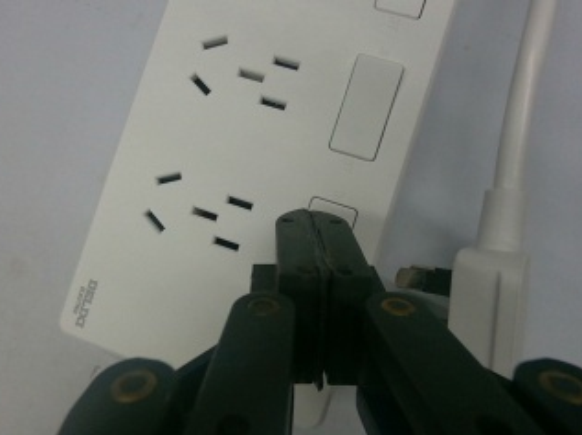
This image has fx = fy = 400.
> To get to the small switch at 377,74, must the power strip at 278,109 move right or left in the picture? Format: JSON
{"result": "right"}
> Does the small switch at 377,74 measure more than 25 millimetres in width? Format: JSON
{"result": false}
